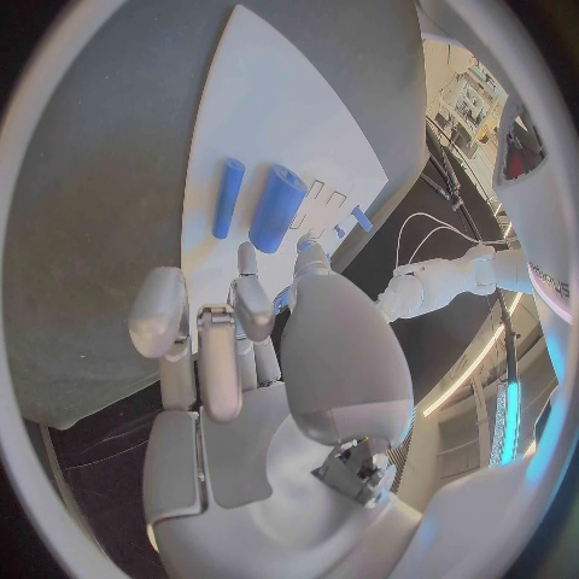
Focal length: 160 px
the spot at <265, 226> depth estimate ... 136 mm
nearest pick (the spot at <159, 233>, the spot at <379, 161>) ... the spot at <159, 233>
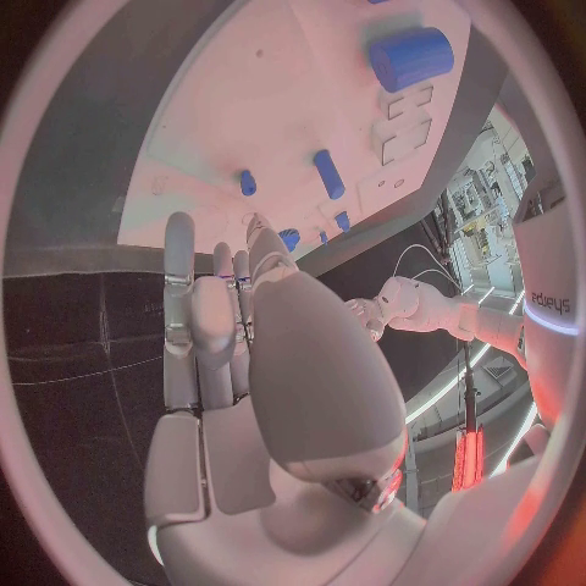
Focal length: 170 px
the spot at <161, 159> depth estimate ... 92 mm
nearest pick (the spot at <303, 215>, the spot at <195, 192>) ... the spot at <195, 192>
